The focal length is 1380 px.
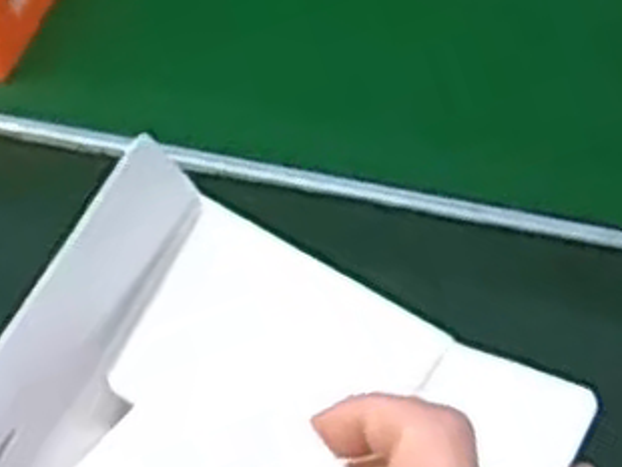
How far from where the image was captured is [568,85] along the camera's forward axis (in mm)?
587

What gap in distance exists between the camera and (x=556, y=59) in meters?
0.595

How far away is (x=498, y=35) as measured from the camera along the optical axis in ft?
1.988

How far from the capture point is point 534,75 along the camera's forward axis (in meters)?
0.593

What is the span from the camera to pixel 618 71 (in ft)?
1.936

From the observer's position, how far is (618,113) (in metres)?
0.578

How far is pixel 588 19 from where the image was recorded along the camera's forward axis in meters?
0.608
